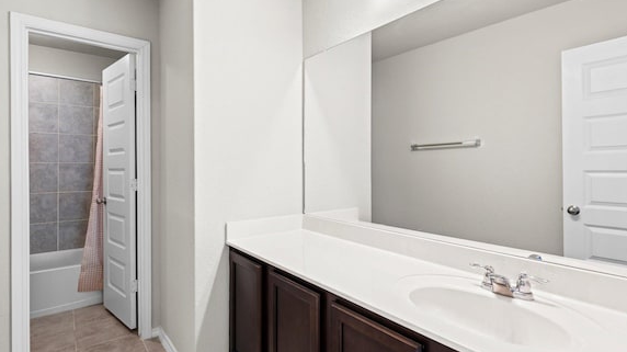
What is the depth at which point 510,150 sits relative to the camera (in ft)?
4.17

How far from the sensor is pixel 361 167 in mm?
1904

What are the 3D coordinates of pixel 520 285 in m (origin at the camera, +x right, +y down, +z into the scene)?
(0.65, 0.35, 1.12)

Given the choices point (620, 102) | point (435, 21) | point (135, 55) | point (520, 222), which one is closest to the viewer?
point (620, 102)

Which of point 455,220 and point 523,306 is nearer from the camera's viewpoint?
point 523,306

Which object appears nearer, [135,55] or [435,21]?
[435,21]

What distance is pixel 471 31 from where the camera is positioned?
1.40 metres

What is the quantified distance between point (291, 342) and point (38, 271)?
2734 mm

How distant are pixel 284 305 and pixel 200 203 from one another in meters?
0.74

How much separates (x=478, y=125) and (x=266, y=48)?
4.30ft

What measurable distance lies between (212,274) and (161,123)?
118cm

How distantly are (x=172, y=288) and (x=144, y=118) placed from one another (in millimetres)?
1206

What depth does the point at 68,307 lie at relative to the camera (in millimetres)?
2912

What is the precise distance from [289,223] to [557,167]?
144 centimetres

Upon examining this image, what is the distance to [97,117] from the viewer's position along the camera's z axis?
3.63 metres

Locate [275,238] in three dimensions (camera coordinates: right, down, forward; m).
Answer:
(-0.22, 0.36, 1.98)

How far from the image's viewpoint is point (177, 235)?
6.95 ft

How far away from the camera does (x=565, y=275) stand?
1.13 metres

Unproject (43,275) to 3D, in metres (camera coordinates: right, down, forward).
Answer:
(-2.29, 0.84, 2.82)

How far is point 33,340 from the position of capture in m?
2.39

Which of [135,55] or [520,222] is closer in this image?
[520,222]

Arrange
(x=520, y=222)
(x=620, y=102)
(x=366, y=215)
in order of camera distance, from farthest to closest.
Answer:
(x=366, y=215) > (x=520, y=222) > (x=620, y=102)

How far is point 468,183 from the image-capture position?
1416 millimetres
